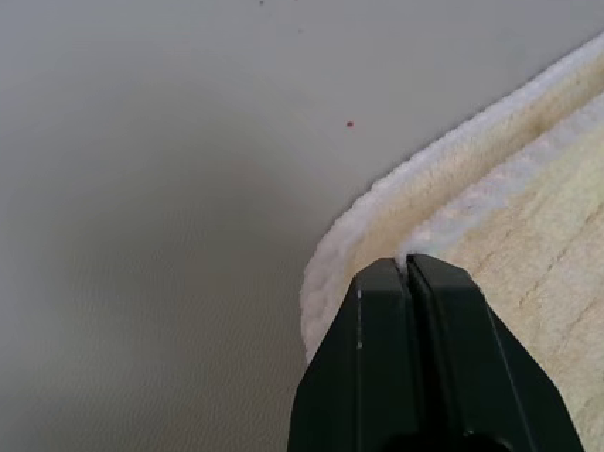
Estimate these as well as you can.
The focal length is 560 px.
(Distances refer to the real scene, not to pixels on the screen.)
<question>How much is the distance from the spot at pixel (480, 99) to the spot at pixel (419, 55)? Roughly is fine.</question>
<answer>25 mm</answer>
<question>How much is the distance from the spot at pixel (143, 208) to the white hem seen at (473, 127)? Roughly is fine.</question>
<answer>96 mm</answer>
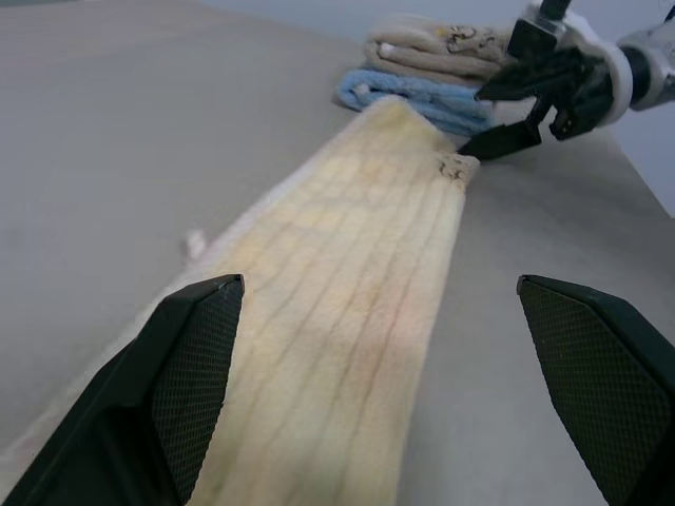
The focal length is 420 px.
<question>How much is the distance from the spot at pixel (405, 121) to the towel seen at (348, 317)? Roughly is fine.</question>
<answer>251 mm</answer>
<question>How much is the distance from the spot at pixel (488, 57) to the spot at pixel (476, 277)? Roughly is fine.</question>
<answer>280 mm</answer>
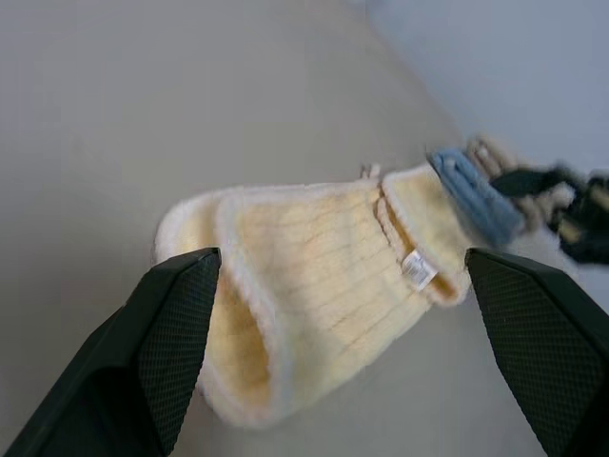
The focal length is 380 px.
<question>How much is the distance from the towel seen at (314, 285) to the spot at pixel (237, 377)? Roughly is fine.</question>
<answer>75 mm</answer>
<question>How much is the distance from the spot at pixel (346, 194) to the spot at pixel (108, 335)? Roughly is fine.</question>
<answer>250 mm</answer>
